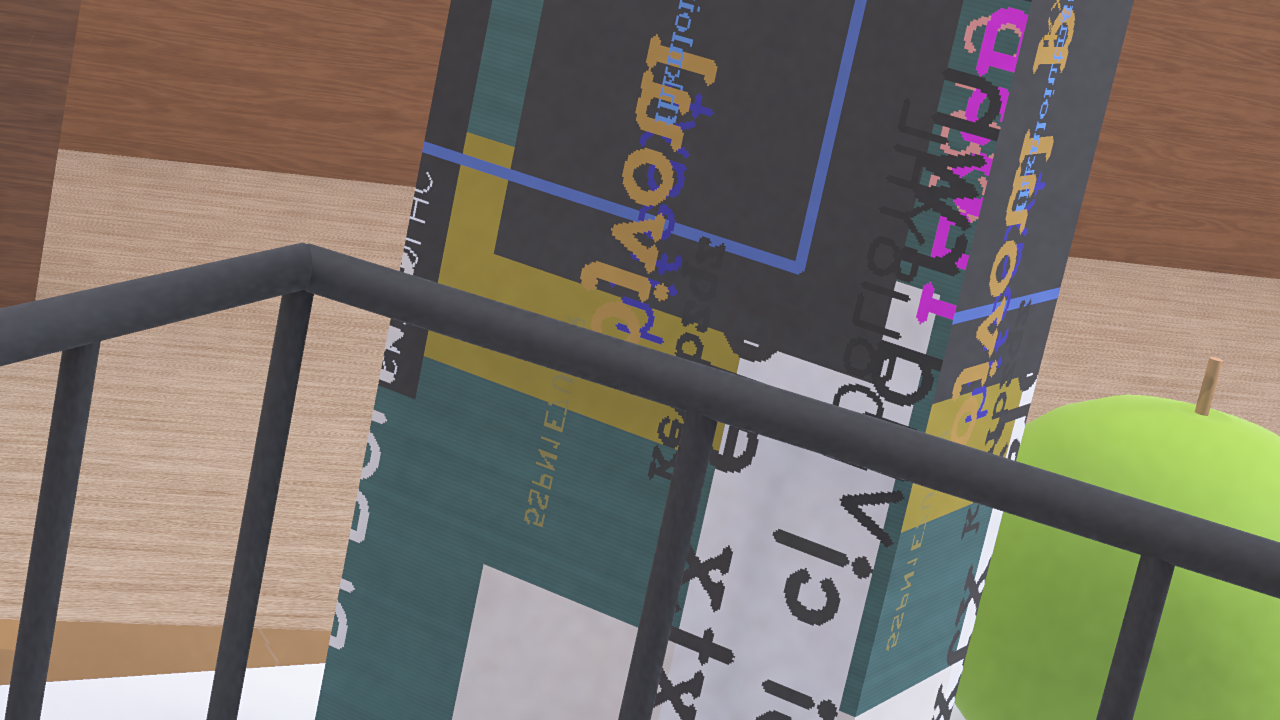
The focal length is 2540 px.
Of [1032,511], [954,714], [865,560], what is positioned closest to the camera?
[1032,511]

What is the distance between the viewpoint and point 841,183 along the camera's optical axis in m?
0.331

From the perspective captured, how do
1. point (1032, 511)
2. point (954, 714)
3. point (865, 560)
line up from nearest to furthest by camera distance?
point (1032, 511) < point (865, 560) < point (954, 714)

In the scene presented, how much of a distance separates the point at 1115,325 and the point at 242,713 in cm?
390.1

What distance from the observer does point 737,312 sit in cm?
34.1

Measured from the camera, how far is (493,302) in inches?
12.94

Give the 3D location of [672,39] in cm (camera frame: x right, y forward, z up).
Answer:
(0.4, 34.1, 4.3)

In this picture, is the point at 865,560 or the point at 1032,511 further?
the point at 865,560

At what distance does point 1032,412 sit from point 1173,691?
3123 millimetres

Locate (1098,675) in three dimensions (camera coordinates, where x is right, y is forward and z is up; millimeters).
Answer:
(76, 423, -53)

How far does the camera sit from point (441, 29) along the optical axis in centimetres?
405.7

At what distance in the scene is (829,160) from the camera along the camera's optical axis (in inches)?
13.04

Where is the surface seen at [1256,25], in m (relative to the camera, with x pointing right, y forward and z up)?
(1.165, 4.790, 0.632)

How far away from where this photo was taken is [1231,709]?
0.422m

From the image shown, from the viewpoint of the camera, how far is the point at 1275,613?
421 millimetres

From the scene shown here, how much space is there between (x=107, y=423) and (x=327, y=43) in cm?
147.0

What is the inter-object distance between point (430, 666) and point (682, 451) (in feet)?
0.238

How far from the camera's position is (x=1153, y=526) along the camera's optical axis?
11.70 inches

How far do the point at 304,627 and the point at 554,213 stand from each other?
188.0cm

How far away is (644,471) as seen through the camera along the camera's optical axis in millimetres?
351

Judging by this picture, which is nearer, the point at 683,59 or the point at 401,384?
the point at 683,59

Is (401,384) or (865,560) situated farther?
(401,384)

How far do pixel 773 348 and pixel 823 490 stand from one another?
2.0 centimetres
